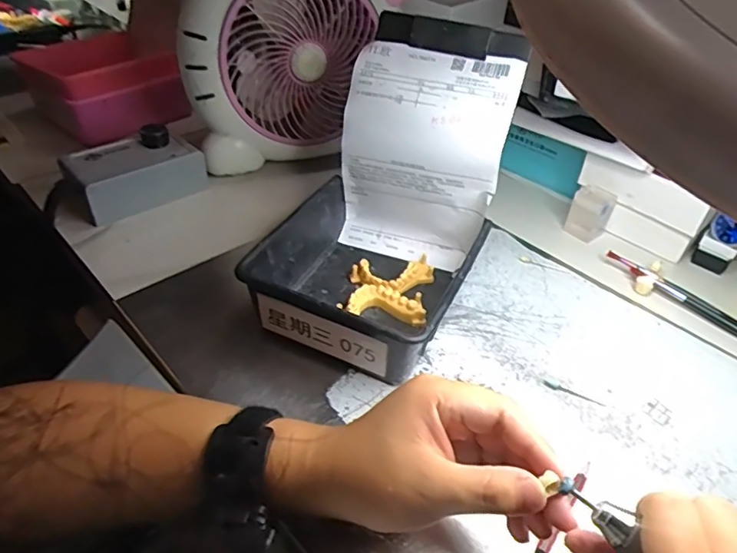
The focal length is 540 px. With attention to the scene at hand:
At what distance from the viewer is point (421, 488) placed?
262mm

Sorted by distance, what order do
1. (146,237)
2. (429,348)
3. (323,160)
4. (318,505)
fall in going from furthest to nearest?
1. (323,160)
2. (146,237)
3. (429,348)
4. (318,505)

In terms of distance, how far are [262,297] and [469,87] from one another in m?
0.252

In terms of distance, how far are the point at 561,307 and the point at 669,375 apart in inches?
4.11

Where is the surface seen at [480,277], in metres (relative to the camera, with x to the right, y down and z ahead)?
(0.110, 0.001, 0.530)

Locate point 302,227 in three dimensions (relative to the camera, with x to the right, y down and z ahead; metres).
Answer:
(-0.061, -0.045, 0.497)

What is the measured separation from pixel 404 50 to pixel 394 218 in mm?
158

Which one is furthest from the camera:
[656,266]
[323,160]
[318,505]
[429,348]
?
[323,160]

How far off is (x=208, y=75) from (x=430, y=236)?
29.5 cm

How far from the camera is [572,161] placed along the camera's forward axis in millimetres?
648

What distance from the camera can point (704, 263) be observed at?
0.565m

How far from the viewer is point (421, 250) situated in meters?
0.539

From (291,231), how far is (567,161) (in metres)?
0.369

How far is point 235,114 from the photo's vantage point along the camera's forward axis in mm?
618

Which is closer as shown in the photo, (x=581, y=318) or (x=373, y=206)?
(x=581, y=318)

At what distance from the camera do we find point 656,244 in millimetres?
577

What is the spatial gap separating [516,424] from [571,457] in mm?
133

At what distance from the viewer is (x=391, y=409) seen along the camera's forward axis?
292 millimetres

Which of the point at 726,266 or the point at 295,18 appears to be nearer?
the point at 726,266

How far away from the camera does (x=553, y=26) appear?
200mm

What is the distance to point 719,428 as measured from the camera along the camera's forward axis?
0.406 metres

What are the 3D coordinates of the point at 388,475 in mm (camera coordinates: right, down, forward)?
(10, 99, 269)

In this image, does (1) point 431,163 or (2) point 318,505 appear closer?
(2) point 318,505
